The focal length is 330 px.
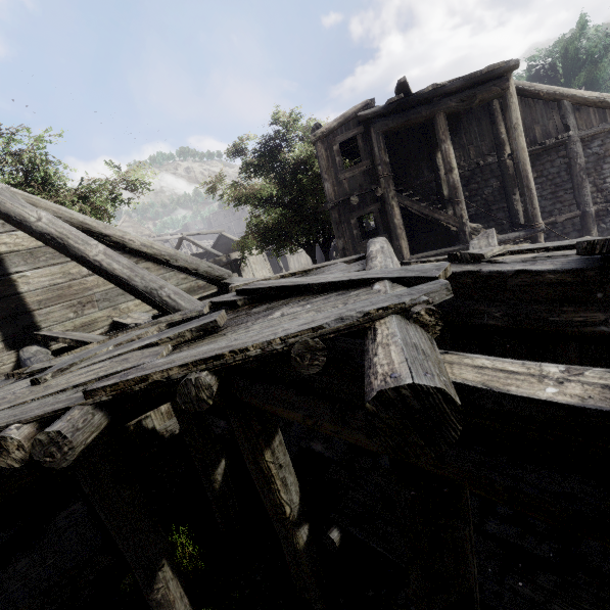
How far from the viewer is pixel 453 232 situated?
14.0m

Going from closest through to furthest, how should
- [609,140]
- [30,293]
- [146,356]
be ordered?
[146,356]
[30,293]
[609,140]

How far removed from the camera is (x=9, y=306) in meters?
5.85

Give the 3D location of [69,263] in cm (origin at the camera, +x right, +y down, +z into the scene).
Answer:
(-454, -81, 640)

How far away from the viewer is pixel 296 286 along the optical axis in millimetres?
3565

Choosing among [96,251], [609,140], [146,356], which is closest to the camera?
[146,356]

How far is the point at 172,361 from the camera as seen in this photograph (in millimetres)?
2260

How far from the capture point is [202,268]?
8.04m

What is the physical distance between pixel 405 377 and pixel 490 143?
15.2 meters

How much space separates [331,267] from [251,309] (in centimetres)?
207

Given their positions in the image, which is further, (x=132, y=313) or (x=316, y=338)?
(x=132, y=313)

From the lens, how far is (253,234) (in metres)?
18.7

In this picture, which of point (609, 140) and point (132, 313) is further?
point (609, 140)

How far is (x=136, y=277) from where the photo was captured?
15.9 feet

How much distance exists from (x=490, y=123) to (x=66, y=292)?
15362 millimetres

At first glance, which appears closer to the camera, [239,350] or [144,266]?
[239,350]

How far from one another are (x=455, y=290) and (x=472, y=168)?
11.7 m

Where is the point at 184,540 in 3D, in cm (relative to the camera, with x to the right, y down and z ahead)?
(-248, 485, 684)

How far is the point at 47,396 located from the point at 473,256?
4696 millimetres

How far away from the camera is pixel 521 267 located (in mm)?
3664

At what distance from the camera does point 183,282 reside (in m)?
7.85

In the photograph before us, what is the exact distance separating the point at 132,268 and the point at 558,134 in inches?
623

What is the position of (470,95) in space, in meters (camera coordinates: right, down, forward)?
(5.63, -7.12, 10.95)
